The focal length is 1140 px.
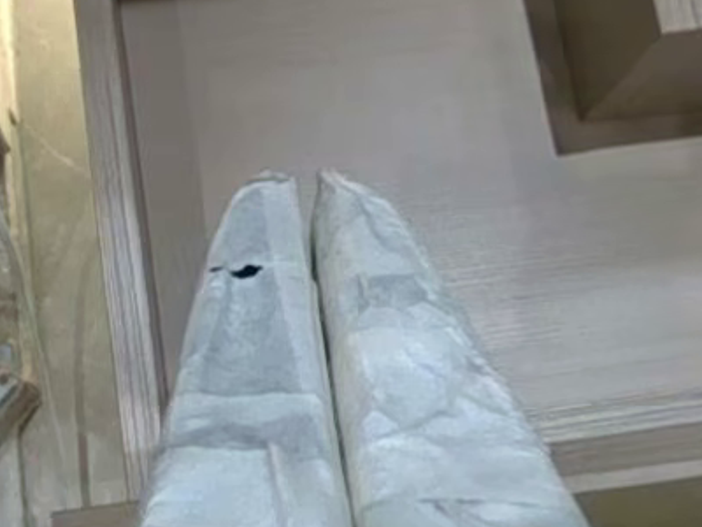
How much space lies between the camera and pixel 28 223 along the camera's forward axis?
81.7 centimetres

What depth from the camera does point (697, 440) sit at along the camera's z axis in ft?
1.411

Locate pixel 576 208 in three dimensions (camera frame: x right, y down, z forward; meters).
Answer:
(0.118, -0.030, 0.642)

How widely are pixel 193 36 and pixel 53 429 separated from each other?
1.042 feet

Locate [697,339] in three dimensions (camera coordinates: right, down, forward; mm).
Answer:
(181, 41, 639)

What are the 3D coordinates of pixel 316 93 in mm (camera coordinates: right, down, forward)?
(-23, -93, 625)

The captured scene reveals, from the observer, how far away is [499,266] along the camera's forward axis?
0.626m

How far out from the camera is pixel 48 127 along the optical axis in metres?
0.842

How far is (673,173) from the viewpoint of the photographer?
0.658m

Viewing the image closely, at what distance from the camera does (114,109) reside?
493mm

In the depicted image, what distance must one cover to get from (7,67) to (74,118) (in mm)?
62

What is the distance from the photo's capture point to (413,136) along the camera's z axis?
24.81 inches

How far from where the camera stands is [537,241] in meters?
0.633

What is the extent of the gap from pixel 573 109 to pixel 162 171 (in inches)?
9.12

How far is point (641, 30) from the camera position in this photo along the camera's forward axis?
0.557 metres
